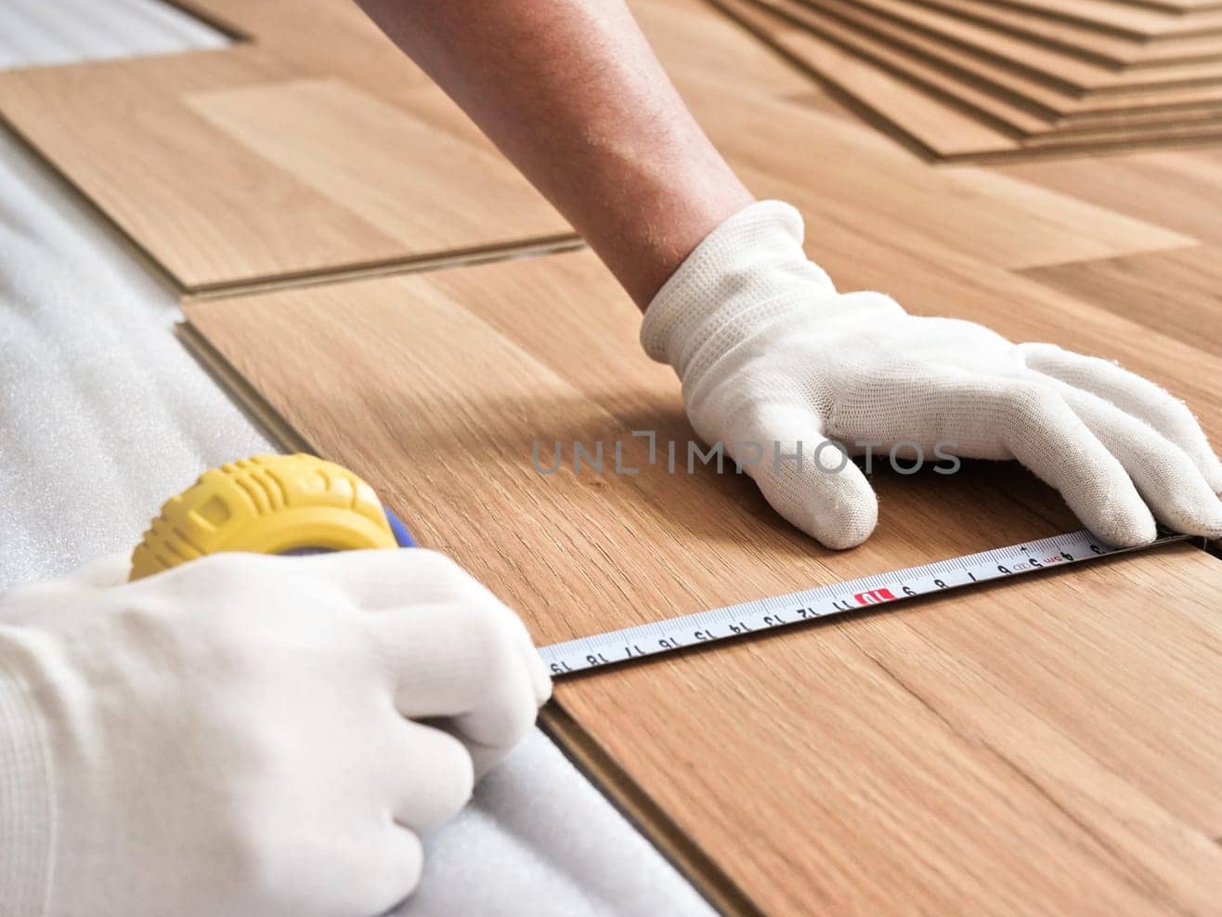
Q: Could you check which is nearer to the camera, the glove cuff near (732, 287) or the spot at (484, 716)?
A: I'd say the spot at (484, 716).
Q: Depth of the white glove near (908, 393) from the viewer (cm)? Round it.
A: Somewhere near 71 cm.
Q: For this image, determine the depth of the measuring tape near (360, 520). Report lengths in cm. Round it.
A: About 58 cm from the camera.
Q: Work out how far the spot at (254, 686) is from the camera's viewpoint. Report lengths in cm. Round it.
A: Maybe 54 cm.
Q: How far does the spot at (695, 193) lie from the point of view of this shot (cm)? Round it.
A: 75 cm, roughly.
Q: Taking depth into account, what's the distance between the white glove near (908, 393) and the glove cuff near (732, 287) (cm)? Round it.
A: They're about 7 cm apart.
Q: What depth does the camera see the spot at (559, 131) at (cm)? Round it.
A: It's roughly 73 cm from the lens.
